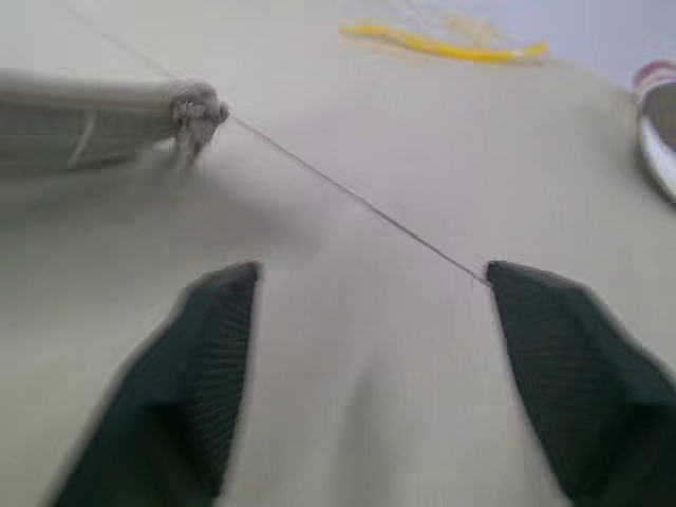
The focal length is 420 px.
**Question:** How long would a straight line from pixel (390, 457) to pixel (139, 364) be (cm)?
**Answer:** roughly 10.1 cm

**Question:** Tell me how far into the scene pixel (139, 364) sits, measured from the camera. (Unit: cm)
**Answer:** About 6.1 cm from the camera.

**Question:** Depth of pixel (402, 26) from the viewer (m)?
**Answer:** Approximately 0.471 m.

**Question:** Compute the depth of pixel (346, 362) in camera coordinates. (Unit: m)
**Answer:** 0.157 m.

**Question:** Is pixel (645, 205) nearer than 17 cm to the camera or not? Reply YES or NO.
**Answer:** NO.

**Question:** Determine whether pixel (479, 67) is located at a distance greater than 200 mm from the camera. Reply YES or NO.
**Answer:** YES.

